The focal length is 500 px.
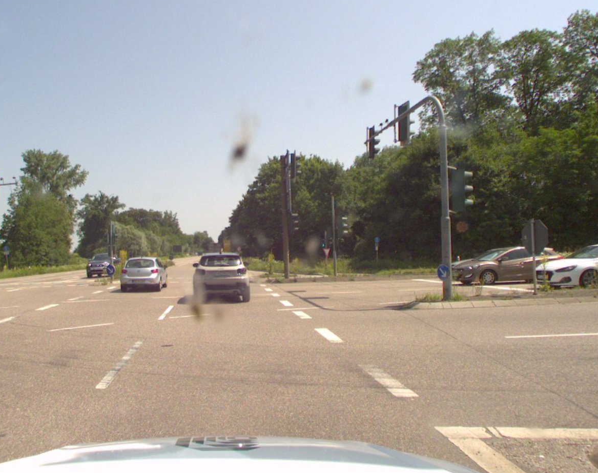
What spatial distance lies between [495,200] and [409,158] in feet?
25.3

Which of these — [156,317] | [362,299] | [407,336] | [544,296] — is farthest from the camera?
[362,299]

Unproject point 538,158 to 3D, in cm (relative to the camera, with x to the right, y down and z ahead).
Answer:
(1682, -553, 4016)

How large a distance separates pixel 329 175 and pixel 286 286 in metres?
28.2

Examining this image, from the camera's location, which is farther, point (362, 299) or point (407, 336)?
point (362, 299)

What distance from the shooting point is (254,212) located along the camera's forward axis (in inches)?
2749

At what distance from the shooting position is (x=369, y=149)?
20775 millimetres

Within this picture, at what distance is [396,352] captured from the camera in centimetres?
755

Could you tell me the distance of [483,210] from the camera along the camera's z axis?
4077 cm

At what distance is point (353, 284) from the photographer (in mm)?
22816

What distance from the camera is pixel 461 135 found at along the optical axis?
43.8 meters

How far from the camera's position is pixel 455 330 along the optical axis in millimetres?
9489

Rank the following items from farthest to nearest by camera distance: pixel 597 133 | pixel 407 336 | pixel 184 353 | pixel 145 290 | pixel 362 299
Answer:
1. pixel 597 133
2. pixel 145 290
3. pixel 362 299
4. pixel 407 336
5. pixel 184 353

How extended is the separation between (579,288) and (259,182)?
61.5 metres

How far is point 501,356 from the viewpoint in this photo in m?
7.32

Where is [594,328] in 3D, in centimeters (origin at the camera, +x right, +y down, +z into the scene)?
(491, 157, 958)

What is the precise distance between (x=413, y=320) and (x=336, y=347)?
345 centimetres

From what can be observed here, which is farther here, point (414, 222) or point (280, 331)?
point (414, 222)

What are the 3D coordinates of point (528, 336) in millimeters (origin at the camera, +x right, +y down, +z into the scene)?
(3564, 1598, 8764)

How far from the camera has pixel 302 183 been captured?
56.1 meters

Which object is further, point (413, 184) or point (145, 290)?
point (413, 184)

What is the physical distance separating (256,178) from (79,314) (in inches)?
2416

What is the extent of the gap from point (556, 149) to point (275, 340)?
36614 millimetres
